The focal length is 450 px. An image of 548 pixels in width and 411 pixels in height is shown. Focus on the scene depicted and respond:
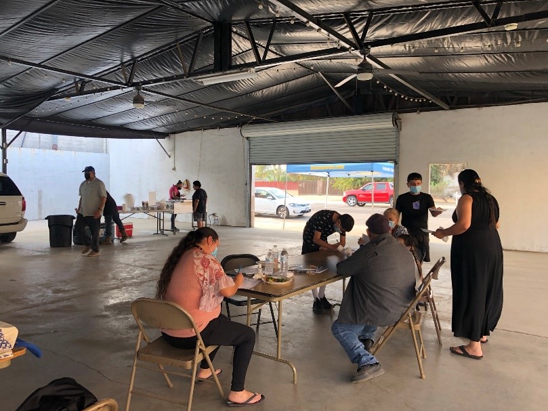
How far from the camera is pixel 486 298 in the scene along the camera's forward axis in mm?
3621

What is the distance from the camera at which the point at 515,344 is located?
12.9 feet

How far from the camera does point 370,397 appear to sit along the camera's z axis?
2932 mm

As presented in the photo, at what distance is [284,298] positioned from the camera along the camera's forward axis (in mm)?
2986

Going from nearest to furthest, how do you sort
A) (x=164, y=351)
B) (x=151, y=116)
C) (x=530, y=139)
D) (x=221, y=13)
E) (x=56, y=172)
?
(x=164, y=351), (x=221, y=13), (x=530, y=139), (x=151, y=116), (x=56, y=172)

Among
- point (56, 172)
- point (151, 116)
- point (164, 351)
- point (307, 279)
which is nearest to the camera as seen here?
point (164, 351)

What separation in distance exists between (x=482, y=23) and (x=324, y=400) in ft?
13.6

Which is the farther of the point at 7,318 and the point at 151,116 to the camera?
the point at 151,116

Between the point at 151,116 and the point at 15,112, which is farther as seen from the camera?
the point at 151,116

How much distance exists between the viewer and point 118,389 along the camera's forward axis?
9.87 feet

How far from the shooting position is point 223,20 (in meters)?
6.50

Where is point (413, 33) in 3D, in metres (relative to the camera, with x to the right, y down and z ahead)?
(1.72, -2.12, 5.51)

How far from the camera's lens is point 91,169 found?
313 inches

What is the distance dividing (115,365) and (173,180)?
1285cm

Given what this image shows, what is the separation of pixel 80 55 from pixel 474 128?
809 centimetres

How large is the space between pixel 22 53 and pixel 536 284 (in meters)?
8.33

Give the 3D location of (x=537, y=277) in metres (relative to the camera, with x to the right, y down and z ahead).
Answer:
(4.04, 1.10, 6.84)

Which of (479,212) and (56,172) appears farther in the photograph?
(56,172)

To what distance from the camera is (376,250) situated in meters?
3.17

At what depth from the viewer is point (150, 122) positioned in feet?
44.9

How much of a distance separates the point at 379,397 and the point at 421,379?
1.52ft

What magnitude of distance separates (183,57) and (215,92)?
2.35 metres

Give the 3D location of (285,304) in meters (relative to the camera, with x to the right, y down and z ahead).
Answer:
(0.13, 1.15, 5.21)
